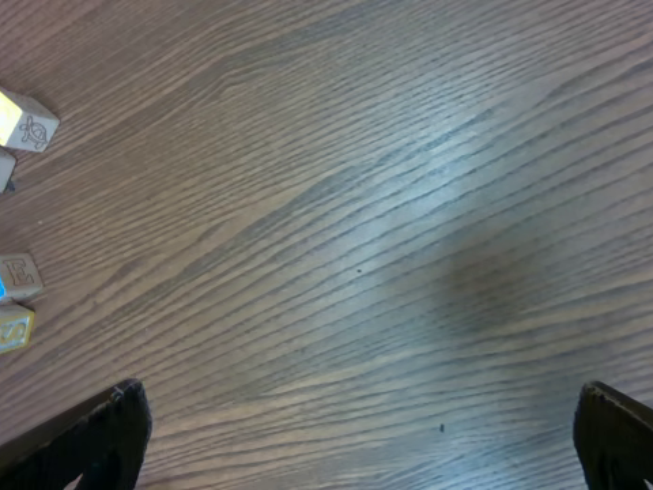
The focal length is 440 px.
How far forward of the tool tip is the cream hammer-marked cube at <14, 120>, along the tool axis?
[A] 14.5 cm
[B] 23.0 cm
[B] 23.0 cm

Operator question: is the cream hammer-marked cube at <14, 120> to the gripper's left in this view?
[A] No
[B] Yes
[B] Yes

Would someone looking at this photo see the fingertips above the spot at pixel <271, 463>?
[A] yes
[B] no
[A] yes

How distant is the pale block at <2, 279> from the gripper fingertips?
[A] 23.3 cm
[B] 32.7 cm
[B] 32.7 cm

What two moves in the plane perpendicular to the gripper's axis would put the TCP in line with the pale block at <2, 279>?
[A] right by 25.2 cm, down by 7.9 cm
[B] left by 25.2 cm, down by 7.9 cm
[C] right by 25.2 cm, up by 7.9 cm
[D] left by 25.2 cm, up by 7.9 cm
[B] left by 25.2 cm, down by 7.9 cm

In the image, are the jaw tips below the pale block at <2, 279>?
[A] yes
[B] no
[A] yes

